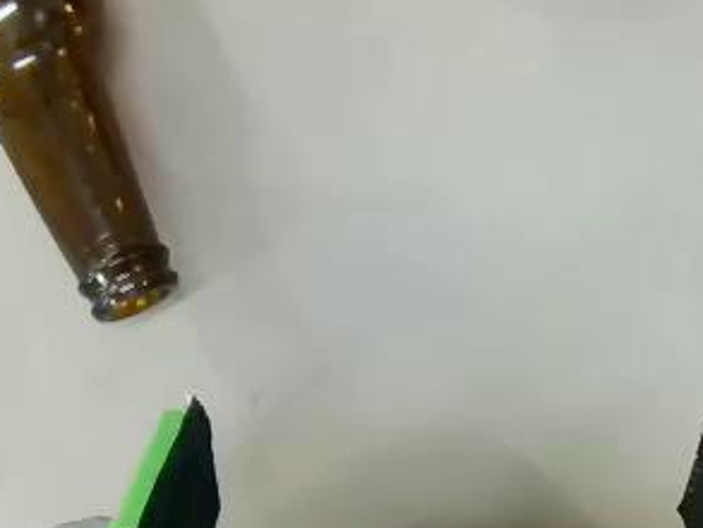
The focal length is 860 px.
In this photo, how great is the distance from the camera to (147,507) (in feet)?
0.368

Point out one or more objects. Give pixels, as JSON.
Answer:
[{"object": "brown bottle", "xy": [29, 46]}]

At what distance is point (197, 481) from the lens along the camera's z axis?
133 mm

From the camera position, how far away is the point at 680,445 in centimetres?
20.9

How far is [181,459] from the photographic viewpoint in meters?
0.128
